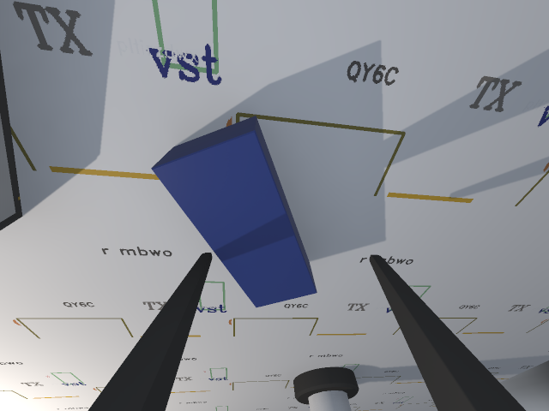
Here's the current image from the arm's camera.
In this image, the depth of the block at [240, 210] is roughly 8.9 centimeters.
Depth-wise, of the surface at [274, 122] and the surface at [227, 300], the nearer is the surface at [274, 122].
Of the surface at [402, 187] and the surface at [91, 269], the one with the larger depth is the surface at [91, 269].
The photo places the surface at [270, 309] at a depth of 18.3 centimeters.
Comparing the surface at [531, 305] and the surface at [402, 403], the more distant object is the surface at [402, 403].
